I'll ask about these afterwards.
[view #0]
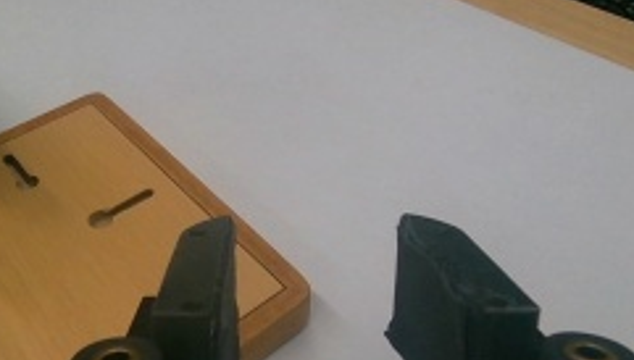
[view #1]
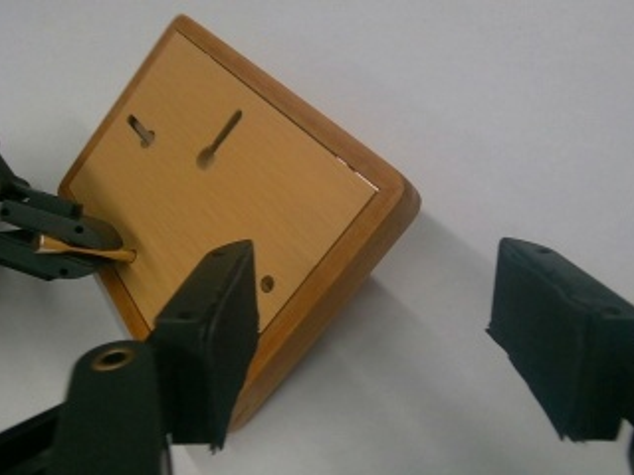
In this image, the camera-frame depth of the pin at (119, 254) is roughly 19.0 cm.
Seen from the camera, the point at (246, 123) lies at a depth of 17.6 cm.
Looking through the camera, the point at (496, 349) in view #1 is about 16.7 cm away.
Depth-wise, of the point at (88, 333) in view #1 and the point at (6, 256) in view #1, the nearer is the point at (6, 256) in view #1.
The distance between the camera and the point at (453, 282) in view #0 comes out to 7.8 cm.
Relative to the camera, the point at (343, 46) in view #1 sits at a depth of 28.9 cm.
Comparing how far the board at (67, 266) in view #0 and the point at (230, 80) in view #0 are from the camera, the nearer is the board at (67, 266) in view #0.
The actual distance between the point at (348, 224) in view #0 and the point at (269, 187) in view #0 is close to 4.4 cm.
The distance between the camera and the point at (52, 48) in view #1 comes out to 35.8 cm.
